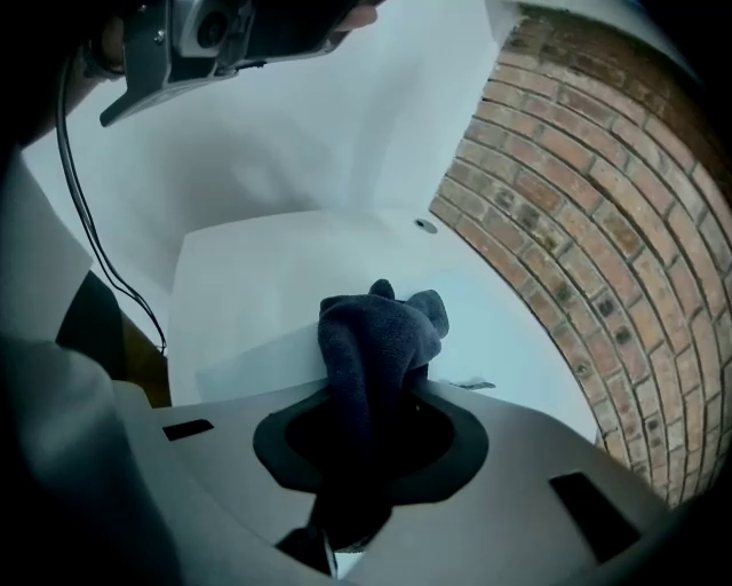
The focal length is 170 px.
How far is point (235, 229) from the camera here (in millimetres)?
246

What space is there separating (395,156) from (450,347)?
1.323 ft

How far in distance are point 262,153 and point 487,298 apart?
49.5 cm

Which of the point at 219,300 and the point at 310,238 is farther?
the point at 310,238

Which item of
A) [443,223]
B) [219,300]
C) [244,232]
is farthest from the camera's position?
[443,223]

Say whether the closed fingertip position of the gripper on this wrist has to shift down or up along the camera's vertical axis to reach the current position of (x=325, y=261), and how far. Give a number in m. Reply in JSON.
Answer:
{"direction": "up", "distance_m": 0.099}

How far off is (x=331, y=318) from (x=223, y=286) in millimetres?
184

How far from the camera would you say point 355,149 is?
288 mm

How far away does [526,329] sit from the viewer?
0.923 ft

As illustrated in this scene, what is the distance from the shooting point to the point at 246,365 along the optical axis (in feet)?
0.457

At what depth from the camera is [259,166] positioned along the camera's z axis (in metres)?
0.235

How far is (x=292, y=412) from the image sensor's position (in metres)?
0.062

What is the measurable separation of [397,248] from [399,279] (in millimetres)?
82

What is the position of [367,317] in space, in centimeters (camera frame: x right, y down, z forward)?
(-0.2, 1.4, 9.7)

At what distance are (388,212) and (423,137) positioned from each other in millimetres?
202

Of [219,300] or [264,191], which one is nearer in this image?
[219,300]

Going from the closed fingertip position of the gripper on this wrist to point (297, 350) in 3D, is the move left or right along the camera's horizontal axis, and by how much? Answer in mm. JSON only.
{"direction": "left", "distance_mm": 67}

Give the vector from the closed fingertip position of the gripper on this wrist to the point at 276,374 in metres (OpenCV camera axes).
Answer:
(-0.083, 0.025, 0.037)

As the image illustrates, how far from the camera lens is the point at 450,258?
352mm

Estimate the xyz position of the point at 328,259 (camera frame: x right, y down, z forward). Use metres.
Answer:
(-0.064, -0.051, 0.255)

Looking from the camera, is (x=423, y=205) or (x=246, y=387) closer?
(x=246, y=387)

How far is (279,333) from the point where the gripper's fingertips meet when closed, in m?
0.110

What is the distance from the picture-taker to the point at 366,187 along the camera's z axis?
36.4cm

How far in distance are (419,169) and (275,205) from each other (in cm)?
35.5

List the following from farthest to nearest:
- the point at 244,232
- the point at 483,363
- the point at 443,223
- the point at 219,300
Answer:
the point at 443,223 > the point at 244,232 > the point at 483,363 > the point at 219,300

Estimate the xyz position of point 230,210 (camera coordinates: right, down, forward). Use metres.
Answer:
(-0.273, -0.161, 0.262)

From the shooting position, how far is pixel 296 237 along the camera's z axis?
268 mm
